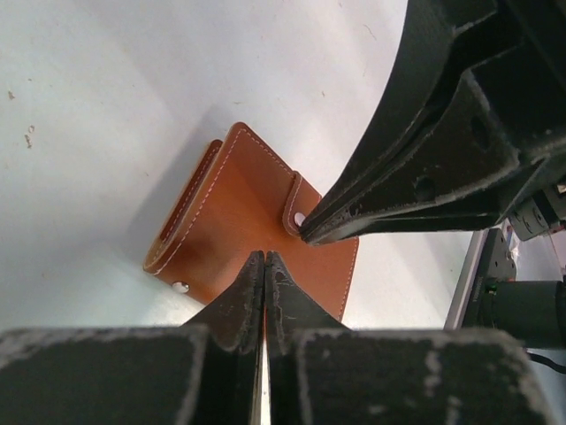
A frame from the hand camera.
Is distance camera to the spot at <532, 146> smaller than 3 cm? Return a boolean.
false

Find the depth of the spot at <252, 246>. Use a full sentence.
The distance from the camera to the spot at <252, 246> is 16.9 cm.

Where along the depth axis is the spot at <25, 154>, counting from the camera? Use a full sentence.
The distance between the lens and the spot at <25, 154> is 12.7 cm.

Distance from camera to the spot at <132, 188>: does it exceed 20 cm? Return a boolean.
false

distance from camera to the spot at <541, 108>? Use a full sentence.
The camera sees the spot at <541, 108> at a depth of 7.1 cm.

